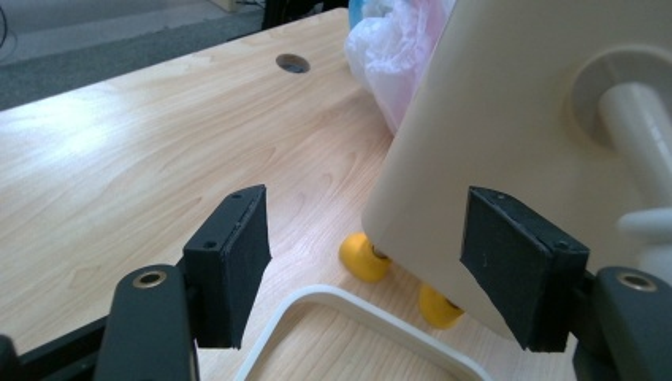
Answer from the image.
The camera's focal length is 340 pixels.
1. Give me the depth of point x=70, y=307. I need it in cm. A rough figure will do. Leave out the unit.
22
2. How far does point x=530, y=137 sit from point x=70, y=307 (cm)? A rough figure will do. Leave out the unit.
28
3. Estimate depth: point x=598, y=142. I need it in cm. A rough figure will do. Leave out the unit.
12
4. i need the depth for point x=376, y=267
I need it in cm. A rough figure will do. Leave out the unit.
28
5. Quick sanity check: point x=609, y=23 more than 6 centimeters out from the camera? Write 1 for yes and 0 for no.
1
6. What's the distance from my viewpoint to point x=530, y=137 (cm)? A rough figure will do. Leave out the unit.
13
